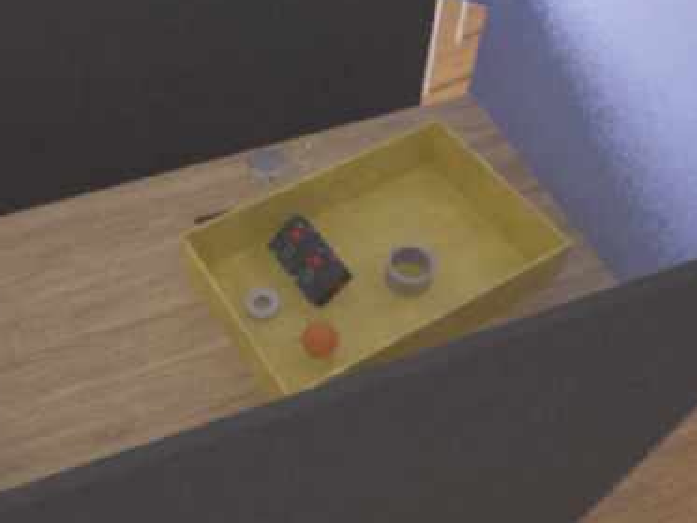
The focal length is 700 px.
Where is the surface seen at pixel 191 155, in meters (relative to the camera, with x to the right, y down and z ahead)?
(-0.417, -0.280, 1.852)

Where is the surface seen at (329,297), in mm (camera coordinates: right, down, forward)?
(-36, 69, 1315)

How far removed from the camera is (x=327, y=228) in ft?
4.771

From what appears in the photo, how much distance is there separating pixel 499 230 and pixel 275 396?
0.604 meters

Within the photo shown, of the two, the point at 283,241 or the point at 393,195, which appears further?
the point at 393,195

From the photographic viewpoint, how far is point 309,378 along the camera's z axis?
1.234 meters

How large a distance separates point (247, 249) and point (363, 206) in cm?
26.7

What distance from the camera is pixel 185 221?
1.456 metres

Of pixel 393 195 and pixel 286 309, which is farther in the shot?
pixel 393 195

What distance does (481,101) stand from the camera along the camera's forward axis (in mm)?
1705

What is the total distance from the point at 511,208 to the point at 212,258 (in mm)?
595

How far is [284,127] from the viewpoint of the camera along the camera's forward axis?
1.913 m

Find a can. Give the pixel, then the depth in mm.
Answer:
(266, 167), 1513 mm

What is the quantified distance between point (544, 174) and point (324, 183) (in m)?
0.483

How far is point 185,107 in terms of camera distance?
1.731 m

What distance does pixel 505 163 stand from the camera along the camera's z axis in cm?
159.6

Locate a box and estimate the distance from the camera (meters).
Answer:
[309,260], 1.324 meters

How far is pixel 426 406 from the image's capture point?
2.601 feet
